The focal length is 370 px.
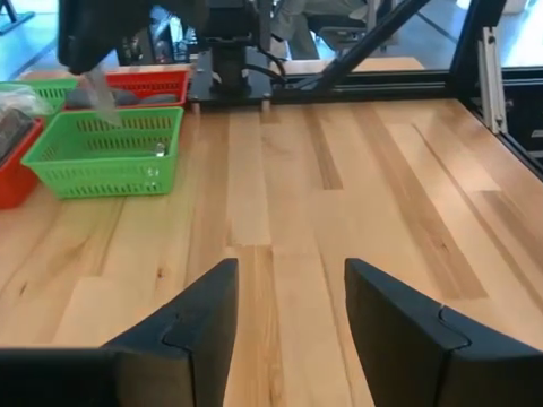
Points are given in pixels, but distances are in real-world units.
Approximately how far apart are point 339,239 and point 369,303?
27.5 centimetres

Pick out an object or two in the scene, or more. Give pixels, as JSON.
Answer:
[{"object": "sachet", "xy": [103, 101]}]

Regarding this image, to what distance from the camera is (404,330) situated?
0.07 metres

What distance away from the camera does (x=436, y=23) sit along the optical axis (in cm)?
354.9

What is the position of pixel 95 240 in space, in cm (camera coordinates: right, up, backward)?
(-17.4, -3.6, -35.7)

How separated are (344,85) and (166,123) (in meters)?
0.29

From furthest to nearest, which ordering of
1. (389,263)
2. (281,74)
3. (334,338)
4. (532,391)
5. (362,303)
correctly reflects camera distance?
(281,74) > (389,263) > (334,338) > (362,303) > (532,391)

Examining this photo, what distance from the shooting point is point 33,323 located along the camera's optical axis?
0.29 metres

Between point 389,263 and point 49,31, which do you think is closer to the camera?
point 389,263

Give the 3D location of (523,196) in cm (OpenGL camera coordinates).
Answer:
(27.8, 0.8, -40.7)

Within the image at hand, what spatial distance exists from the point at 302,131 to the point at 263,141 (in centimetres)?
6.1

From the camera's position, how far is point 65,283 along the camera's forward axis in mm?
317

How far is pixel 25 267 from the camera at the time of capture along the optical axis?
0.33 meters

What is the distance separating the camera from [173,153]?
0.38 meters

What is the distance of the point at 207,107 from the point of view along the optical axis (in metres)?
0.56

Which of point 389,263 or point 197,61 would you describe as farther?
point 197,61

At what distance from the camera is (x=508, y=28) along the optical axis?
11.165 ft

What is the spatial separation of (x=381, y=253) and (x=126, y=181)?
271 mm
